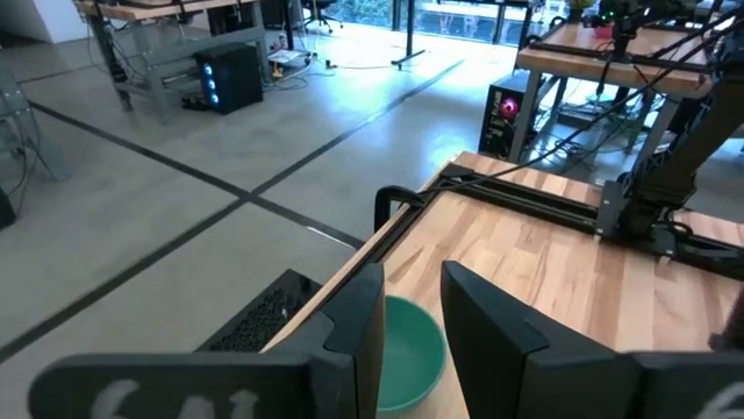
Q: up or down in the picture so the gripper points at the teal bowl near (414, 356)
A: down
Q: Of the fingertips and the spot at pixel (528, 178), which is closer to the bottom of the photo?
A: the fingertips
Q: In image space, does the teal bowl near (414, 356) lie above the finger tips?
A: no
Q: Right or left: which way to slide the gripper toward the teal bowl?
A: right
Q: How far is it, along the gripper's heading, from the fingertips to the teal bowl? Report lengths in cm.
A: roughly 27.8 centimeters
